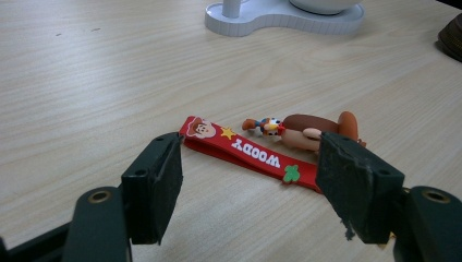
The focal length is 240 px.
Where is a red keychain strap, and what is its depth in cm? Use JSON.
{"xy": [213, 139], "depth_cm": 14.5}
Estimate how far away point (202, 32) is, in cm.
26.1
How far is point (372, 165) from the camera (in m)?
0.07
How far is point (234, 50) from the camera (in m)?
0.24
